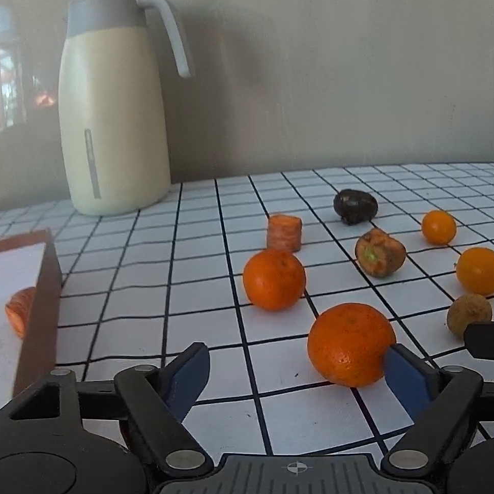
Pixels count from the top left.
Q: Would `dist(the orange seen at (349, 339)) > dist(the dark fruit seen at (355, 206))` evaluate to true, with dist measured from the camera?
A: no
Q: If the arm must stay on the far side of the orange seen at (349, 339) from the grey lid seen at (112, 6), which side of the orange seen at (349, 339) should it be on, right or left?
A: right
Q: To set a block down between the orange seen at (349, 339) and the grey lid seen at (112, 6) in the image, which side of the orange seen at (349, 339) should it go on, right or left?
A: left
